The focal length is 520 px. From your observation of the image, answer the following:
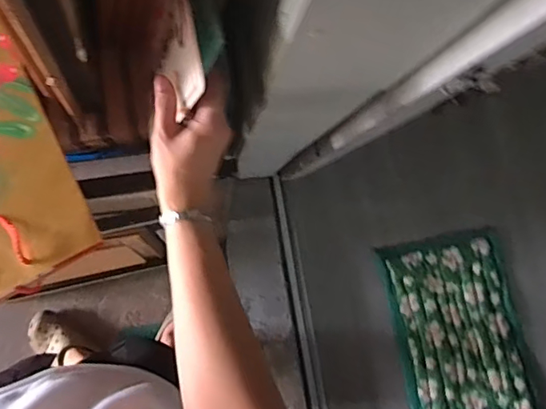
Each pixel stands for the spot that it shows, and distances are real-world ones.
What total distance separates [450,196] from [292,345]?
1.967 ft

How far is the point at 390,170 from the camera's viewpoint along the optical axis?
58.03 inches

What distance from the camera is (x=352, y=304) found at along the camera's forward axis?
4.995 feet

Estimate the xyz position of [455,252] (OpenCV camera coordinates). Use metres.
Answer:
(0.483, 0.113, 1.530)

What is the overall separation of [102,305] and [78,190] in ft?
3.012

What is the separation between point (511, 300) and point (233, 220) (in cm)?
80.7

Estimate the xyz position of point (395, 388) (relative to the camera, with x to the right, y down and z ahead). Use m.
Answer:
(0.304, 0.461, 1.508)

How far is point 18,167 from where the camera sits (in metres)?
0.554

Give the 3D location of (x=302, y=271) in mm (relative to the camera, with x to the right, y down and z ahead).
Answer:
(68, 169, 1478)

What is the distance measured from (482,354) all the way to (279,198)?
659 mm

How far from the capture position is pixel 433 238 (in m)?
1.540

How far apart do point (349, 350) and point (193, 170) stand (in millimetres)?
1138

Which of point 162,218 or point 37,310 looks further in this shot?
point 37,310

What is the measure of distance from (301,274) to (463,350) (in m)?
0.458

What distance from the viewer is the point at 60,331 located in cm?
134.4

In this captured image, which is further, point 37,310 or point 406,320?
point 406,320

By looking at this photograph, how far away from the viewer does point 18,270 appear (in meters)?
0.530

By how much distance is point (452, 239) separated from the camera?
1.535m

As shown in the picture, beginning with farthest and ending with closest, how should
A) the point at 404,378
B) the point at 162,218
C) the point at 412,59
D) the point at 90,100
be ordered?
the point at 404,378 → the point at 90,100 → the point at 162,218 → the point at 412,59

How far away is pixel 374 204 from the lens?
1498mm

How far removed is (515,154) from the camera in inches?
61.17

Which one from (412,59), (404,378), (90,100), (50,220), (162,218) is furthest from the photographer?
(404,378)

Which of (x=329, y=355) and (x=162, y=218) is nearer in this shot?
(x=162, y=218)
